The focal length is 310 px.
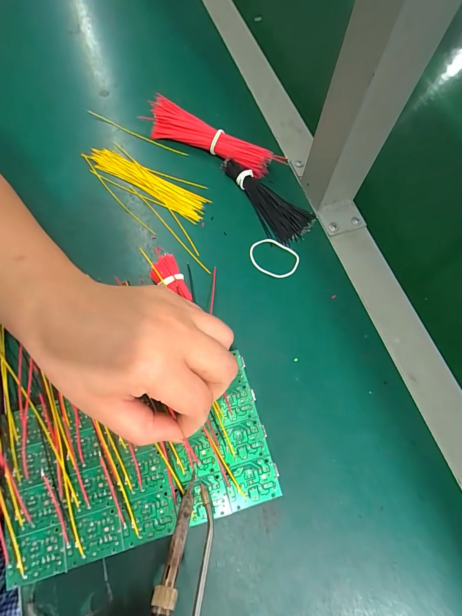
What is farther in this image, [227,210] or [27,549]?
[227,210]

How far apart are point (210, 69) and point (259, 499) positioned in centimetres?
45.1

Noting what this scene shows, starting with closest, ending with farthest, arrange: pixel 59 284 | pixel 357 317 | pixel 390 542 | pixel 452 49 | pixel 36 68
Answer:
pixel 59 284
pixel 390 542
pixel 357 317
pixel 452 49
pixel 36 68

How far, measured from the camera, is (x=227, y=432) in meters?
0.219

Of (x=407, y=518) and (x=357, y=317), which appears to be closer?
(x=407, y=518)

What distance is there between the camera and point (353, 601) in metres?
0.197

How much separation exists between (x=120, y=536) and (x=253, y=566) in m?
0.088

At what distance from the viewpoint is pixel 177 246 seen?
289 mm

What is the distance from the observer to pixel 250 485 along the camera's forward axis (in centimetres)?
20.8

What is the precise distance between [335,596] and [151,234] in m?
0.304

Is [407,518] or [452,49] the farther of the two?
[452,49]

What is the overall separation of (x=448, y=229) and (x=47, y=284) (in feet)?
2.220

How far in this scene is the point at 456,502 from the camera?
0.218 metres

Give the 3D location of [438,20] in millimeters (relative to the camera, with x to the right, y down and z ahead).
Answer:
(112, -155, 168)

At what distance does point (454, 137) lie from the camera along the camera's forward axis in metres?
0.414

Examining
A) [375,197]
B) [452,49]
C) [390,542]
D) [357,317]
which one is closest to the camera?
[390,542]

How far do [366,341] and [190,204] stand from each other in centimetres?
20.4

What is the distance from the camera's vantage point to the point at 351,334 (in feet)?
0.849

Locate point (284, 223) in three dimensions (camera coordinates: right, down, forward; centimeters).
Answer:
(5.0, -8.0, 29.6)

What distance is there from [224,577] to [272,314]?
0.605ft

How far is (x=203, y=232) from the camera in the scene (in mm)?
295

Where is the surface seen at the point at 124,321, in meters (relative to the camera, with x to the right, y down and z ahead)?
(-0.059, 0.008, 0.173)

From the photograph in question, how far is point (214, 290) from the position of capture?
0.909 ft
